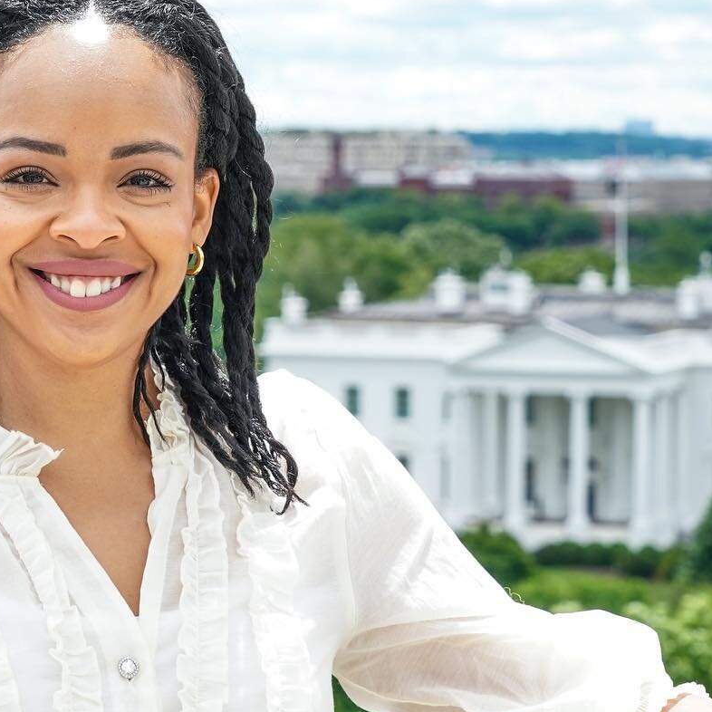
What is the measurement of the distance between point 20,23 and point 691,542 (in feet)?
161

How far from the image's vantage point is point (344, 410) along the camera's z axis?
2.71 metres

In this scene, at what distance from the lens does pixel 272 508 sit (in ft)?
8.49

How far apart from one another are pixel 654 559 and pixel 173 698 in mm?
51675

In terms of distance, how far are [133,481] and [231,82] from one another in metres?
0.43

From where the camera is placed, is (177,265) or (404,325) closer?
(177,265)

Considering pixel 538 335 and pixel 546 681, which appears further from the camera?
pixel 538 335

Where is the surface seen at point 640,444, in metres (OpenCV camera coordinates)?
(6.87, 2.13, 60.07)

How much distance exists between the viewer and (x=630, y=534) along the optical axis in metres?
60.2

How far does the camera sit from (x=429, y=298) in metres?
73.2

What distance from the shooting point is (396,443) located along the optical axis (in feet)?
208

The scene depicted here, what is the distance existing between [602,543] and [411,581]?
5529 centimetres

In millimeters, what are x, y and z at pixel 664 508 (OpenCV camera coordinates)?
(7559, 3744, 61075)

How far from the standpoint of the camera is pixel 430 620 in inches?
105

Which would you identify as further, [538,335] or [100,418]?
[538,335]

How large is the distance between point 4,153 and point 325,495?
50 centimetres

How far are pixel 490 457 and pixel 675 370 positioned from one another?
5863mm

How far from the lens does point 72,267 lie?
8.05 ft

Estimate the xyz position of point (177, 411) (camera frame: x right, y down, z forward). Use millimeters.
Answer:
(-187, 58, 2620)

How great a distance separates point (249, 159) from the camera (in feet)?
8.82

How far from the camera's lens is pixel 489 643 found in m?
2.70
